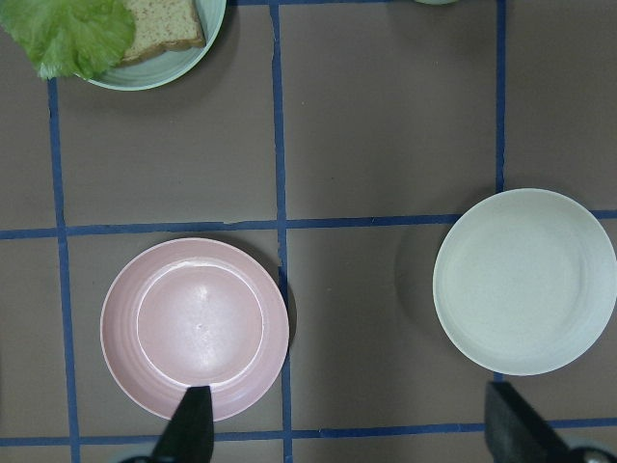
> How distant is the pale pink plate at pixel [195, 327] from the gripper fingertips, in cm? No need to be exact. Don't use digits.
Thirty-seven centimetres.
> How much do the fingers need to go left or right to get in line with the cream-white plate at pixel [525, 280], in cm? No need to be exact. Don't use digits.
Right twenty-three centimetres.
